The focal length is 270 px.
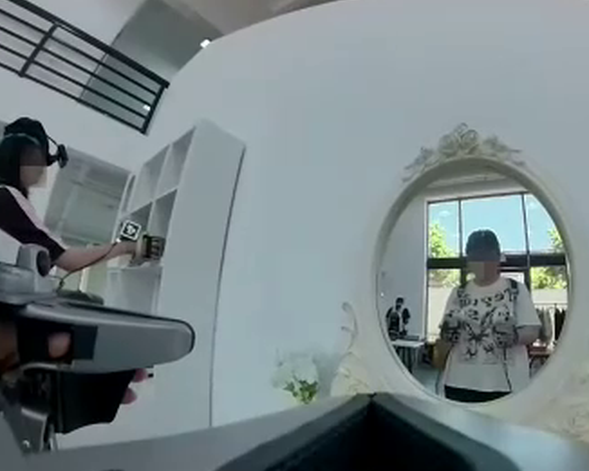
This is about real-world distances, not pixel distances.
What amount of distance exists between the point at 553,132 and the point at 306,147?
73.3 centimetres

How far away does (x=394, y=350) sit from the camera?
55.4cm

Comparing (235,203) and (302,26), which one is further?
(302,26)

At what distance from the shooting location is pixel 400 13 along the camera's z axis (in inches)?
33.55

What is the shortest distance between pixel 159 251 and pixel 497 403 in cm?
123.5

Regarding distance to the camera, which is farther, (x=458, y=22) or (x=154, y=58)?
(x=154, y=58)

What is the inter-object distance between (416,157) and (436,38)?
0.479 metres

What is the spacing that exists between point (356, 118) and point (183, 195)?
677 mm

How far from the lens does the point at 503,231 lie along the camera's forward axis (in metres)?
0.461

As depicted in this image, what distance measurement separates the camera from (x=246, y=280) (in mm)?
949

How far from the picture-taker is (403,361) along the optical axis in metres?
0.533

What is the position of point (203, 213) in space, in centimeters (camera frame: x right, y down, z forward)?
(-35.3, -8.4, 108.1)

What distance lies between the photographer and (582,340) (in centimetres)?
29.1

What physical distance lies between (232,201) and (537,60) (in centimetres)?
114.7

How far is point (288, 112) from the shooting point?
1.071 meters

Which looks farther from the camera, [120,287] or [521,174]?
[120,287]

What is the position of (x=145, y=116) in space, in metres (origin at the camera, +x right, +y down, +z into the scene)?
(-1.650, -1.272, 2.855)

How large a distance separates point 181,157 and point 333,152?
30.52 inches

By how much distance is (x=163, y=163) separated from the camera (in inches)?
50.22

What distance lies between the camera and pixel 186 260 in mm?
1020

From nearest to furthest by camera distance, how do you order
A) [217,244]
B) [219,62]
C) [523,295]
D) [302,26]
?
[523,295] → [217,244] → [302,26] → [219,62]

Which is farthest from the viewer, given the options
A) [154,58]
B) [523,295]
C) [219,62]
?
[154,58]

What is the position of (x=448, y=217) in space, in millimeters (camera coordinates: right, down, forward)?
(346, -46, 553)
